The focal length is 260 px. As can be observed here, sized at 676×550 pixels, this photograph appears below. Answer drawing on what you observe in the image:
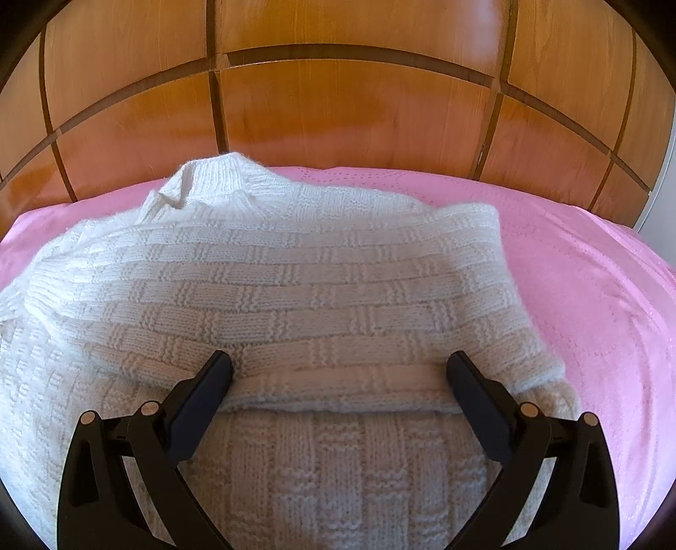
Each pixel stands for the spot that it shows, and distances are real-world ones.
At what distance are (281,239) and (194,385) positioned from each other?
10.5 centimetres

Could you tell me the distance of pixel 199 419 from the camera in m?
0.072

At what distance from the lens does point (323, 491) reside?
67 millimetres

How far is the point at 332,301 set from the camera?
12.7 centimetres

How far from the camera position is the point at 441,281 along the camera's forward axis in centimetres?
13.5

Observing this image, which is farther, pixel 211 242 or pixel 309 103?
pixel 309 103

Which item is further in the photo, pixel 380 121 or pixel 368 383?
pixel 380 121

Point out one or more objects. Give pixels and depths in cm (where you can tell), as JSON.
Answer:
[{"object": "glossy wooden headboard", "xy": [338, 105], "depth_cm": 27.0}, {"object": "pink bedspread", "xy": [592, 296]}, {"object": "white knitted sweater", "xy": [270, 288], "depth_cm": 13.2}]

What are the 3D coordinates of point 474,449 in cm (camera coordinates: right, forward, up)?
(5.4, 7.5, -6.7)

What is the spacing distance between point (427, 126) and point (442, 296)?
0.271 metres

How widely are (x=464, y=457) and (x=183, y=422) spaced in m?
0.102

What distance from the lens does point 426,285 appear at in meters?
0.134

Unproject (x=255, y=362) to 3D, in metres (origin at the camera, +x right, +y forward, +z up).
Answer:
(-0.035, 0.104, -0.036)

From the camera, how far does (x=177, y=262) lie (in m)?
0.144

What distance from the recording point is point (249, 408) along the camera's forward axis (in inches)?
3.52

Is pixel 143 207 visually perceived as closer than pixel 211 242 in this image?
No

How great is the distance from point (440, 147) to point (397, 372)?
0.326 meters

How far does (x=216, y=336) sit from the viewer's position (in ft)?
0.364
